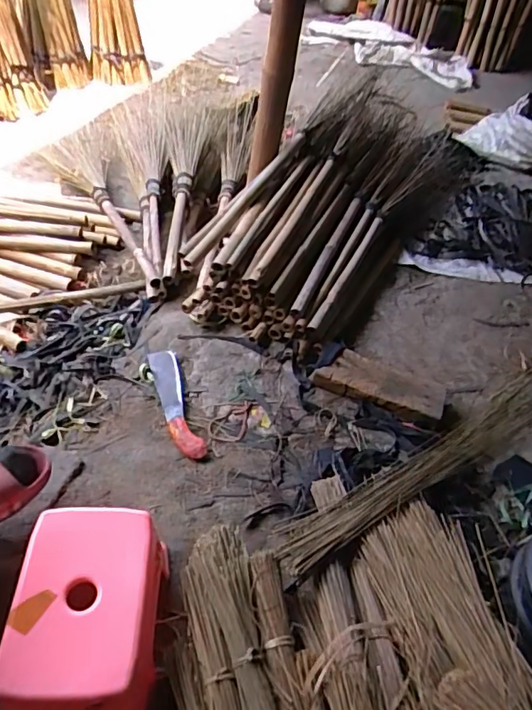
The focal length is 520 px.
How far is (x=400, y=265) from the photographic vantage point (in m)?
1.55

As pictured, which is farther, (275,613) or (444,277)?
(444,277)

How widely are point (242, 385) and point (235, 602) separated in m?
0.52

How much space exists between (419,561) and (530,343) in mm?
811

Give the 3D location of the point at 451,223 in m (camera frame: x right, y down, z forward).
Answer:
(0.612, -0.433, 1.719)

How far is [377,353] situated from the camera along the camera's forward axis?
1288mm

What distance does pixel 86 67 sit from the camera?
2214mm

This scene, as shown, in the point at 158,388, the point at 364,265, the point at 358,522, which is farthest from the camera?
the point at 364,265

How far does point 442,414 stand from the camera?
116.4 centimetres

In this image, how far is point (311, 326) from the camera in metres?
1.24

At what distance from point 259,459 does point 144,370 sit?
1.134ft

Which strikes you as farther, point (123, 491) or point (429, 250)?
point (429, 250)

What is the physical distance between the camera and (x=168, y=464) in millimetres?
1045

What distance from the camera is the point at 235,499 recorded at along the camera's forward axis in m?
1.00

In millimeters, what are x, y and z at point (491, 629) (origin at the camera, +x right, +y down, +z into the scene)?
(320, 389, 738)

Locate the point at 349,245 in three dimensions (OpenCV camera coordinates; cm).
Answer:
(23.0, -30.2, 143.2)

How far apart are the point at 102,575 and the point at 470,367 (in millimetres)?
999

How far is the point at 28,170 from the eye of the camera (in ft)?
6.11

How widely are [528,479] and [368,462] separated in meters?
0.36

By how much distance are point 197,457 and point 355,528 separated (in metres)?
0.35

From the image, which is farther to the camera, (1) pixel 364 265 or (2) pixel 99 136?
(2) pixel 99 136

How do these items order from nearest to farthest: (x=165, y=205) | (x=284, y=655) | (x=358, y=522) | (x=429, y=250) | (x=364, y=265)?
(x=284, y=655) < (x=358, y=522) < (x=364, y=265) < (x=429, y=250) < (x=165, y=205)

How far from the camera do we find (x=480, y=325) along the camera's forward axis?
1429 mm
